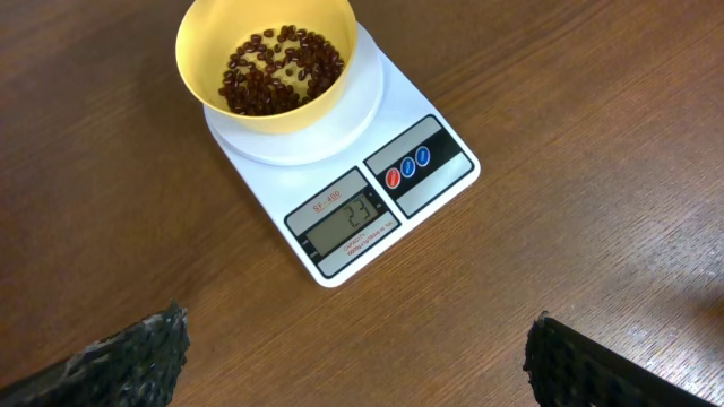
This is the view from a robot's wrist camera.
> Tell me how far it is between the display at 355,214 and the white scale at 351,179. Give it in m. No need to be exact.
0.03
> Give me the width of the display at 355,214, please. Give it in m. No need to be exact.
0.02
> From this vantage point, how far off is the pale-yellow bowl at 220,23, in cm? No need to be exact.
27
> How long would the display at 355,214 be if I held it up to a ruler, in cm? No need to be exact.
5
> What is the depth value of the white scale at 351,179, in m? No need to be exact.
0.28
